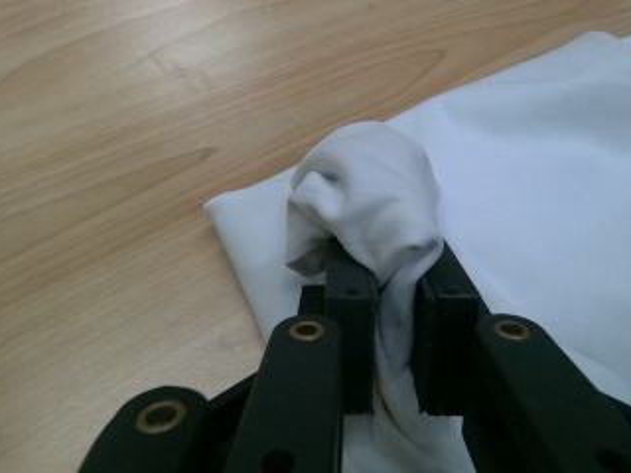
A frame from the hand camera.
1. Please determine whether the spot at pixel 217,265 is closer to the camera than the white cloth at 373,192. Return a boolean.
false
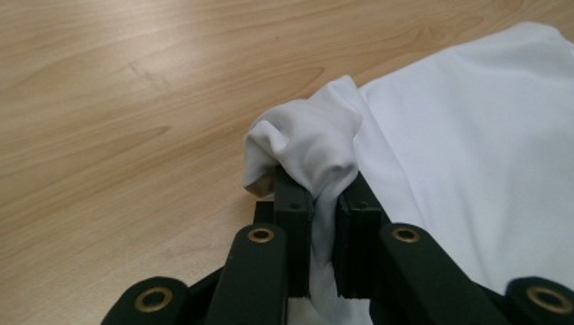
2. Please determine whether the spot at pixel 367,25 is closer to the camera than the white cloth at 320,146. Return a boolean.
false
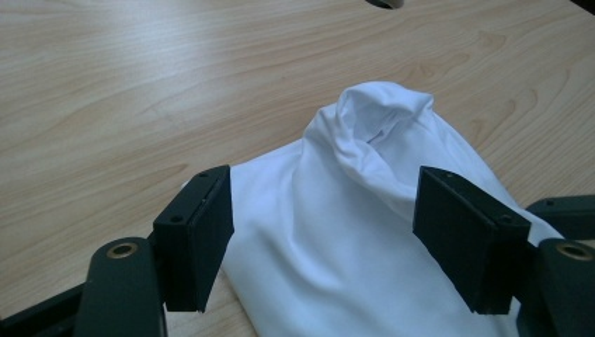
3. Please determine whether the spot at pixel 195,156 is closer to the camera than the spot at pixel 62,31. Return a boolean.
true
